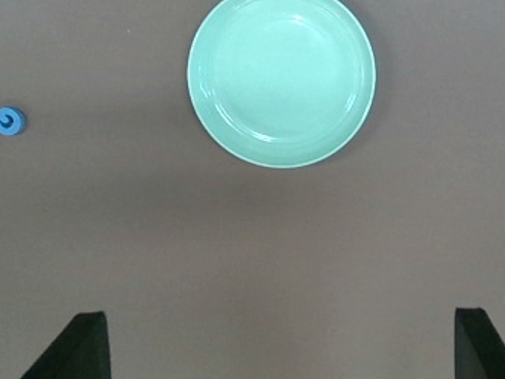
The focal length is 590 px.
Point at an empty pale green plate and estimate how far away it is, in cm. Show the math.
Location: (281, 76)
Opposite edges: (214, 7), (349, 141)
Size in the image = √((349 - 214)² + (141 - 7)²) = 190 px
Actual size ≈ 20.0 cm
Depth = focal length × actual size / size in the image = 590 × 20.0 / 190 = 62.1 cm
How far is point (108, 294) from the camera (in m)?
0.696
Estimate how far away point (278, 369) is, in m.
0.703
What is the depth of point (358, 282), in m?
0.680
